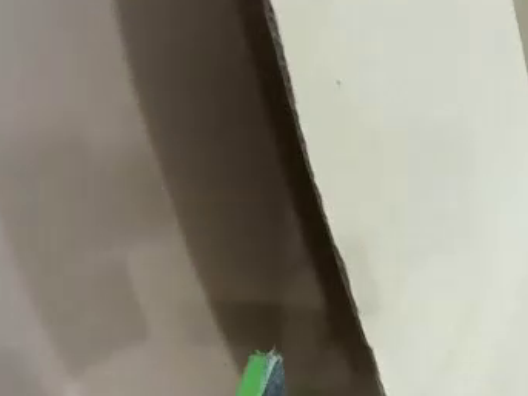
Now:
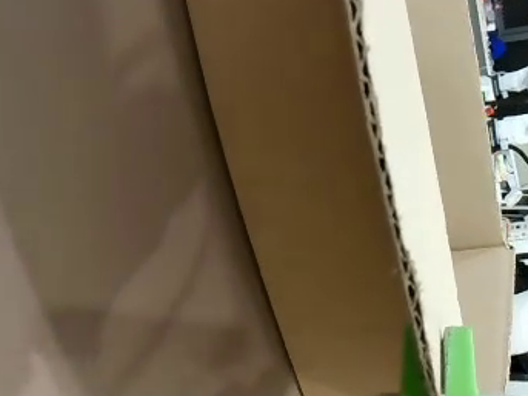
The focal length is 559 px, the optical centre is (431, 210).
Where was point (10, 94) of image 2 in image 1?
out of view
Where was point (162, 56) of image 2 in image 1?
[135, 212]
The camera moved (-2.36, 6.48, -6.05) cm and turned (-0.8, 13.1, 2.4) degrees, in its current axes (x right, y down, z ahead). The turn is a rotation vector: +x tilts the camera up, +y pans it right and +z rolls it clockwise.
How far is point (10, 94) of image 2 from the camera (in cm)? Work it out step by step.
Match in image 1: out of view, so can't triangulate
Estimated depth ~ 12.4 cm
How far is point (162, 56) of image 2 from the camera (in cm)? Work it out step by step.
Match in image 1: (135, 212)
Lens distortion: too large to triangulate
Estimated depth ~ 19.9 cm
